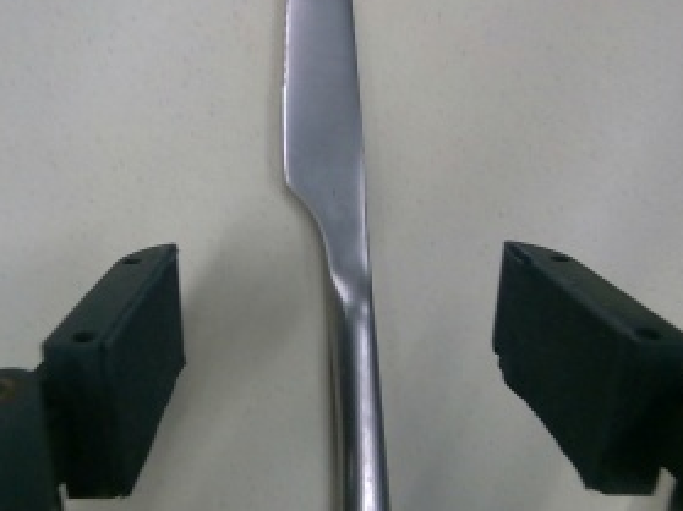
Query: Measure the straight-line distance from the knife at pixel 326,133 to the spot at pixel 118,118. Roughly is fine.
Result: approx. 2in
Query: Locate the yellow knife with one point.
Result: I don't see a yellow knife.
